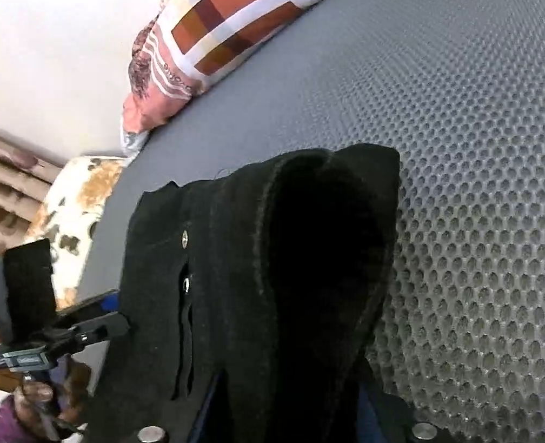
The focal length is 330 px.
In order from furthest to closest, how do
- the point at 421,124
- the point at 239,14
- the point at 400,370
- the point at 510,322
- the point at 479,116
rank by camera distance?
the point at 239,14
the point at 421,124
the point at 479,116
the point at 400,370
the point at 510,322

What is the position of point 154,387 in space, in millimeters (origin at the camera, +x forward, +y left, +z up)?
(176, 74, -98)

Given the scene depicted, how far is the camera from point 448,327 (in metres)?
0.10

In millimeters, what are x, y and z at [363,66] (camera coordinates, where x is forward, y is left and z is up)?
(206, -59, 109)

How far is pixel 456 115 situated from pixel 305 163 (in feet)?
0.29

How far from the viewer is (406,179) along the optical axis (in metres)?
0.14

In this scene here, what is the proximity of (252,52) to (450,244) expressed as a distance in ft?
1.35

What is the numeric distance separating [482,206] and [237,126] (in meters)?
0.26

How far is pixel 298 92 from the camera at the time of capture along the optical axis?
25.7 cm

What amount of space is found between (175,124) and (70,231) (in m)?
0.56

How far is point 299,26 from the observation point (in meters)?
0.35

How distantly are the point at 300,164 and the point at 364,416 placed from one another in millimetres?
76

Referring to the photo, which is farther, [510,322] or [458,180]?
[458,180]

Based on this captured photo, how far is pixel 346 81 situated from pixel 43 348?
288 millimetres

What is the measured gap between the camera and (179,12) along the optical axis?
0.40 metres

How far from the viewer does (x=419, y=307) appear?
0.351 feet

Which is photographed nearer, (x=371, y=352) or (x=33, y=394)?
(x=371, y=352)

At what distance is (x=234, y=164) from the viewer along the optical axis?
0.917ft

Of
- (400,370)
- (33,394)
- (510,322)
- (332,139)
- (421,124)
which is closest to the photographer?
(510,322)

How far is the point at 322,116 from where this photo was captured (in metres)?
0.21

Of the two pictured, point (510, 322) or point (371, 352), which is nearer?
point (510, 322)

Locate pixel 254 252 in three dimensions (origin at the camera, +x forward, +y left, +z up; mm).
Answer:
(92, 5, -8)

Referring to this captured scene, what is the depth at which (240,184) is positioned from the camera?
4.00 inches
